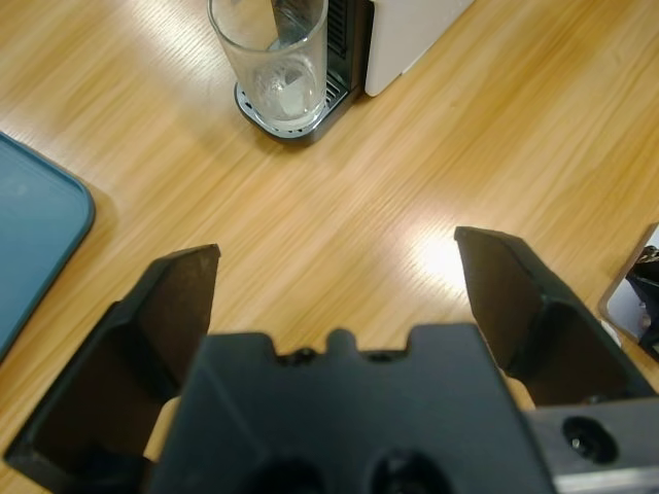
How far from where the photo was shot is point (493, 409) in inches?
1.77

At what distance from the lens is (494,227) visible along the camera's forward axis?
27.5cm

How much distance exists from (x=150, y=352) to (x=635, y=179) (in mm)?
402

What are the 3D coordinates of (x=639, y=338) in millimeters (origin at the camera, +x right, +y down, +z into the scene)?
(260, 61, 256)

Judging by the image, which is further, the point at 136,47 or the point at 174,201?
the point at 136,47

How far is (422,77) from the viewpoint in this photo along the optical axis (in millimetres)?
297

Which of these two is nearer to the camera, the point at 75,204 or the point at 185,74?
the point at 75,204

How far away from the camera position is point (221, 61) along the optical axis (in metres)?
0.298

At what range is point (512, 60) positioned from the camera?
0.300 metres

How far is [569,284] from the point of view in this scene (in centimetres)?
26.8

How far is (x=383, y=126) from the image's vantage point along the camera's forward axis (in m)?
0.289

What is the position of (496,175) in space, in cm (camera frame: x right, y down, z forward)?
(14.8, -8.5, 28.2)

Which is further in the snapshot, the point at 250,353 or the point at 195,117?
the point at 195,117

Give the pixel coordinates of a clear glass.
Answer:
(275, 61)

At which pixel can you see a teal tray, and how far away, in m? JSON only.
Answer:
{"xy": [26, 242], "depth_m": 0.268}

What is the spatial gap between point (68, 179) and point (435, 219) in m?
0.333

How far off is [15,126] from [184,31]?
0.190 meters

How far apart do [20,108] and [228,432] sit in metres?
0.427

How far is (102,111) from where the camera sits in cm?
28.9
